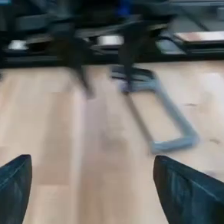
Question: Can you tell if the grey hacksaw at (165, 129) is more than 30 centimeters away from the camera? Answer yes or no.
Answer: Yes

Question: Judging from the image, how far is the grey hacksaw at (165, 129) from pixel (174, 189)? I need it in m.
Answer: Roughly 0.335 meters

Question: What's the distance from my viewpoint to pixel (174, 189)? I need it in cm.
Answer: Roughly 9.2 centimeters

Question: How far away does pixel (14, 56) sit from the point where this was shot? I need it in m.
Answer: Roughly 0.613 meters

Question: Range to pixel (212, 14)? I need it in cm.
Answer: Roughly 375.9 centimeters

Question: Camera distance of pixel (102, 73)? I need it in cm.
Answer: Roughly 57.1 centimeters

